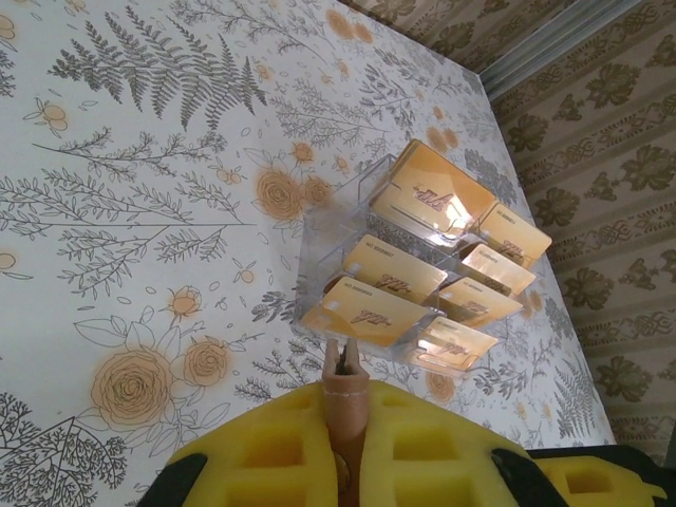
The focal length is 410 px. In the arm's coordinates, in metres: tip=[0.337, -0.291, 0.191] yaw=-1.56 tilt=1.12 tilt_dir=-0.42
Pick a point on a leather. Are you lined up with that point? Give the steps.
Leather: at (345, 364)
Going straight down, the gripper lands at: (132, 446)
Offset right in the image ~ -0.010 m (measured parallel to the ground, though from here the point appears right of the landing spot)
Offset up in the image ~ 0.005 m
Image right, in the arm's axes = (cos(yaw), sin(yaw)) = (cos(-1.56), sin(-1.56)) = (0.011, -1.000)
Image up, in the arm's axes = (-sin(yaw), cos(yaw)) = (1.000, 0.011)
Move = offset right * image right + offset up * image up = -0.010 * (0.011, -1.000) + 0.005 * (1.000, 0.011) = (0.005, 0.010) m
Goal = tip + move = (0.337, -0.291) + (0.005, 0.010) = (0.342, -0.281) m
Length of the move = sqrt(0.005**2 + 0.010**2) = 0.011 m
Lined up (within 0.02 m)? 0.011 < 0.02, so yes
